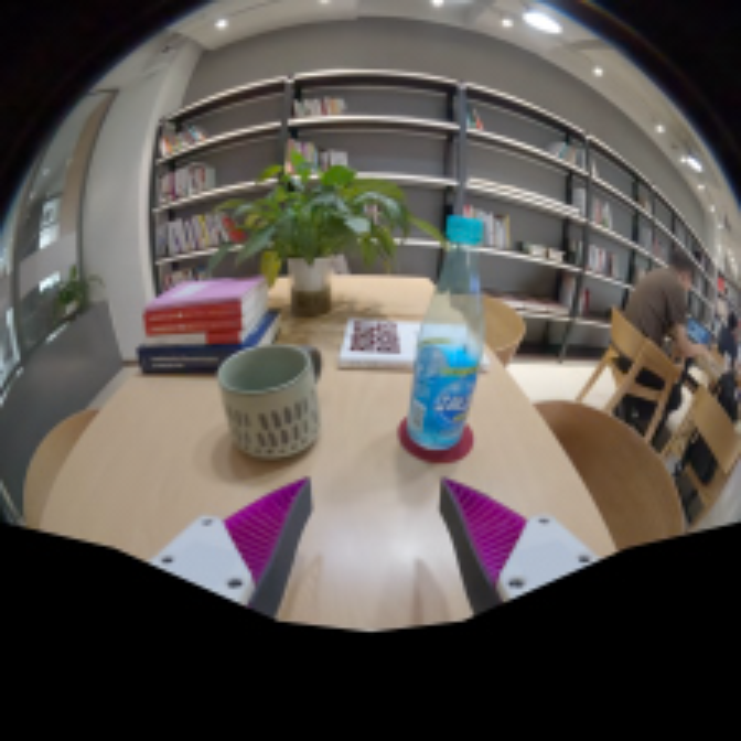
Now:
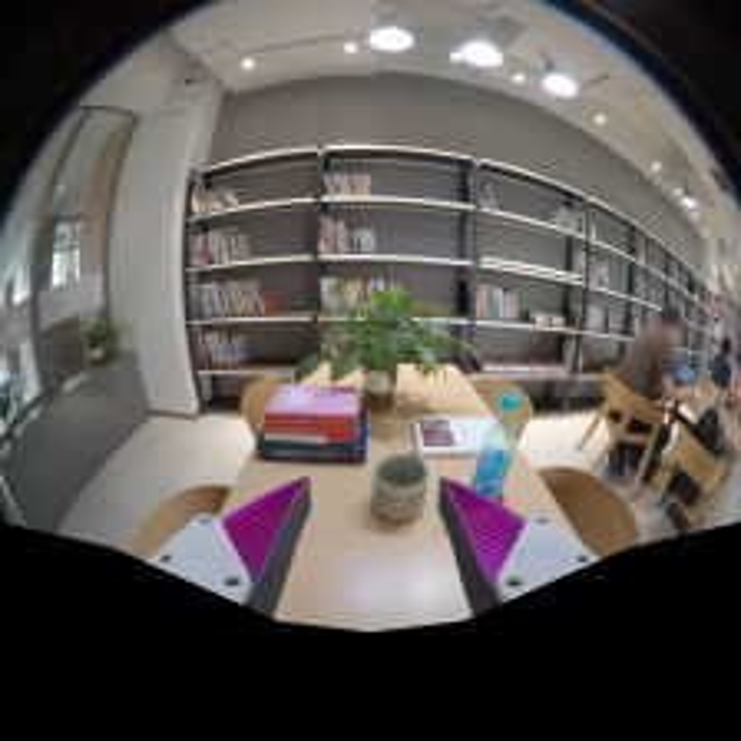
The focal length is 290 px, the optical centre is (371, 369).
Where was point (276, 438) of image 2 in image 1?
[153, 342]
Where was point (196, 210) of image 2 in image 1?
[164, 152]
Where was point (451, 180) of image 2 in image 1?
[435, 105]
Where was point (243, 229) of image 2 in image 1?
[210, 164]
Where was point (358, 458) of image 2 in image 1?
hidden
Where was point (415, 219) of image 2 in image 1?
[393, 141]
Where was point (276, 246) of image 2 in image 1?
[243, 176]
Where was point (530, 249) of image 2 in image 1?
[525, 178]
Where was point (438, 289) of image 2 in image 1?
[419, 212]
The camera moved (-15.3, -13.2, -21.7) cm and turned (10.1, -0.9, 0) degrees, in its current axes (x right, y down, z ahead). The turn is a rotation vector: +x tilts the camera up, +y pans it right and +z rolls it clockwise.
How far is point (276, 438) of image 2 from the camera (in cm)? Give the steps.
Same point in image 1: (153, 342)
Lens distortion: too large to triangulate
Depth by eye ≈ 61.7 cm
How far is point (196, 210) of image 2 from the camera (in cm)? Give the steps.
Same point in image 1: (164, 152)
Lens distortion: too large to triangulate
Depth by eye ≈ 167.8 cm
